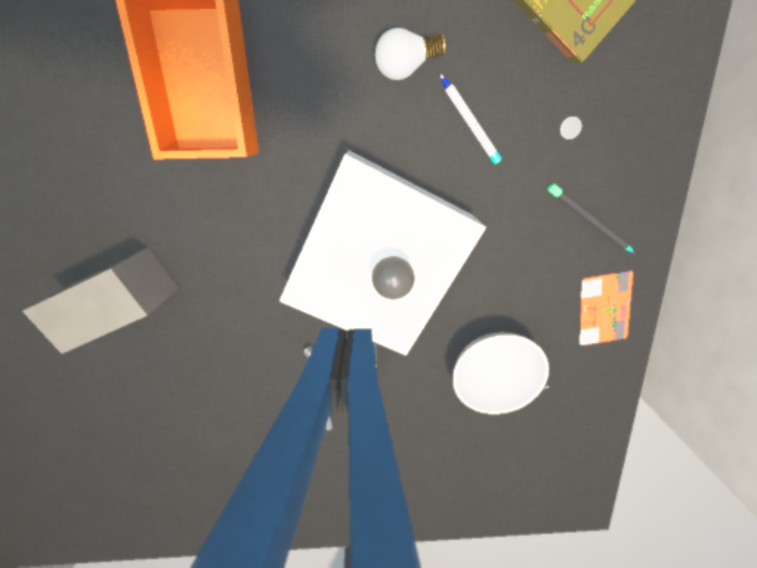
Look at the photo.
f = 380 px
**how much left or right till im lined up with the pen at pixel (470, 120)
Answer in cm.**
Probably 9.2 centimeters right.

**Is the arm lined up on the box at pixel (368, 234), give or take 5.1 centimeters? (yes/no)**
yes

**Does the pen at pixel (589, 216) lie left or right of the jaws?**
Right for the pen at pixel (589, 216).

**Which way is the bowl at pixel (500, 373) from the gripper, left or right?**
I'd say right.

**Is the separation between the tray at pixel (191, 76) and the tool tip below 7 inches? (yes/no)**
no

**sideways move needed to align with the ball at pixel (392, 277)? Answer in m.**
0.020 meters right.

